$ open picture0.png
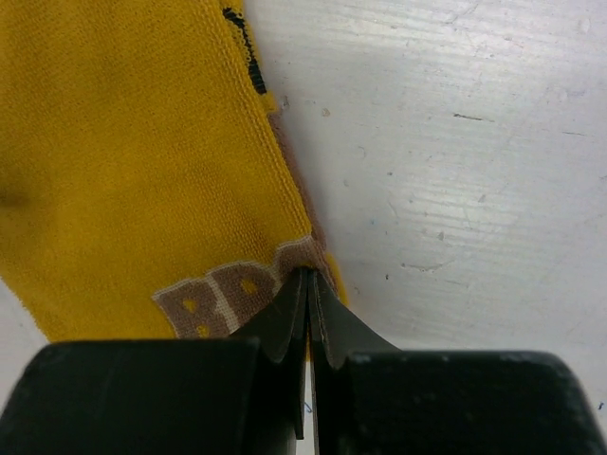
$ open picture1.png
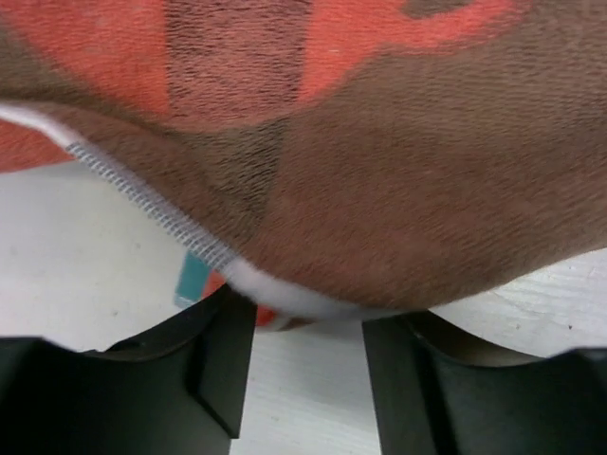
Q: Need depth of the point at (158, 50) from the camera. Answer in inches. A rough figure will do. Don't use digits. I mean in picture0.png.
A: Five inches.
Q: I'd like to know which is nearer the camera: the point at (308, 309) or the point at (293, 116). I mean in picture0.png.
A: The point at (308, 309).
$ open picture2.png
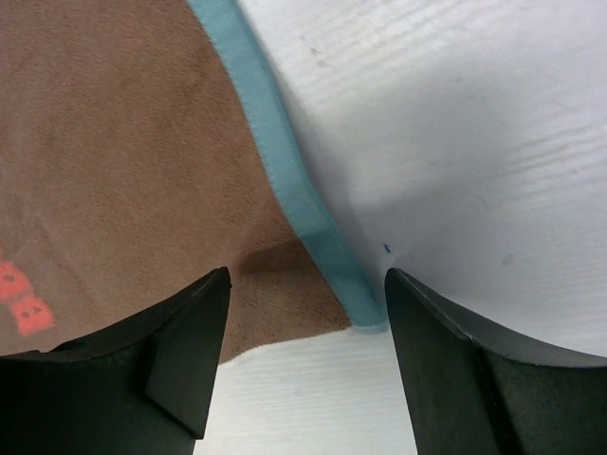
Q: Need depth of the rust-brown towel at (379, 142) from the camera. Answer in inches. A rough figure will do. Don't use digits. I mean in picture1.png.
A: Five inches.
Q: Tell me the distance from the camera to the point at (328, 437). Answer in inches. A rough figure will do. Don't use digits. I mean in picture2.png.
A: Eight inches.
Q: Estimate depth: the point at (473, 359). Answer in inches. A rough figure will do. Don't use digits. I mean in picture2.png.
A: Three inches.
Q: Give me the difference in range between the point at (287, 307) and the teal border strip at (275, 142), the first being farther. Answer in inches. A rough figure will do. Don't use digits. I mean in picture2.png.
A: One inch.
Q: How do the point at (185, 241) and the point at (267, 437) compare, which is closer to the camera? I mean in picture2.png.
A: The point at (185, 241).
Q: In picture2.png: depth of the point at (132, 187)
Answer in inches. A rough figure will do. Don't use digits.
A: Seven inches.
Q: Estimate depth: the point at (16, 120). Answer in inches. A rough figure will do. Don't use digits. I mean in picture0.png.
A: Five inches.
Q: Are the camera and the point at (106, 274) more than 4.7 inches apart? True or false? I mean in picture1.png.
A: True.
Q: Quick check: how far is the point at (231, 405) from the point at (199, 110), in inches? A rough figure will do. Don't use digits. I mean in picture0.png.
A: Four inches.
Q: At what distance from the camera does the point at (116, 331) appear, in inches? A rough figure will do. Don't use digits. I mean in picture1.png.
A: Seven inches.
